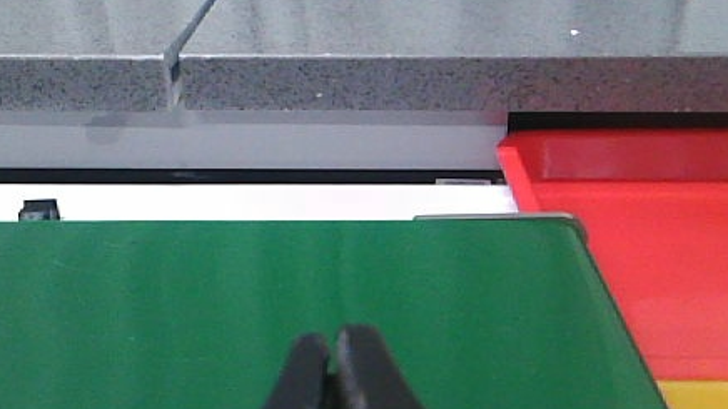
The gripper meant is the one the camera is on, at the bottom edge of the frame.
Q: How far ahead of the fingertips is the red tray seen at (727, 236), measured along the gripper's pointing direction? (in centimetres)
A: 35.5 centimetres
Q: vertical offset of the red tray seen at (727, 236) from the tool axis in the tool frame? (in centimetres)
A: 14.0 centimetres down
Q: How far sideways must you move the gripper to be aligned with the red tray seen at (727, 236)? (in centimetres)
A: 23.4 centimetres right
